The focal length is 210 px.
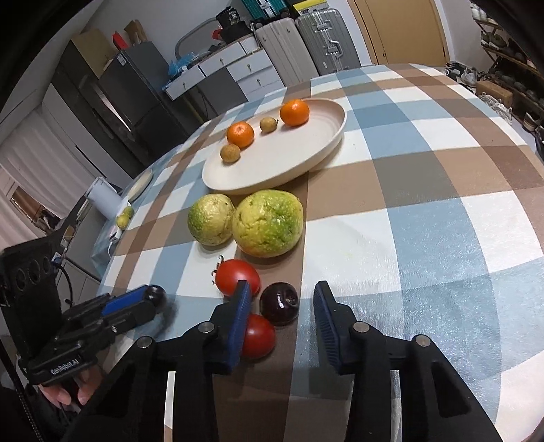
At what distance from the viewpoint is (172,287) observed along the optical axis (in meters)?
0.199

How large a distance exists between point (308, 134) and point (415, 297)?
227 millimetres

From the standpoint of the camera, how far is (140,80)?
4.566 ft

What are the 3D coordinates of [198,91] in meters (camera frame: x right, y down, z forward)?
(-0.819, -1.440, 1.931)

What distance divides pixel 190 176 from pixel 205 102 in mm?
2218

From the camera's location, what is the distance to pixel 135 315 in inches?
5.52

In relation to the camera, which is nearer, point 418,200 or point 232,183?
point 418,200

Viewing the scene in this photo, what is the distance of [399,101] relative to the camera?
23.1 centimetres

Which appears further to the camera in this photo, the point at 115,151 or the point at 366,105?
the point at 115,151

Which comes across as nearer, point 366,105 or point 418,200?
point 418,200

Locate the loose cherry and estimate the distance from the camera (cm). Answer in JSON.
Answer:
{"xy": [279, 303], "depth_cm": 12.0}

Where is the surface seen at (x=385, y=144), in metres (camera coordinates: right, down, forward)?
(0.117, -0.082, 0.188)

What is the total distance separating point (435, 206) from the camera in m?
0.124

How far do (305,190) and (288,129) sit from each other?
5.49 inches

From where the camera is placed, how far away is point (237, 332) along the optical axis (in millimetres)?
83

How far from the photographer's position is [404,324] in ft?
0.302

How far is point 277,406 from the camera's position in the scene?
0.091 m

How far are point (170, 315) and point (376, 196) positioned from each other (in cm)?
21.7
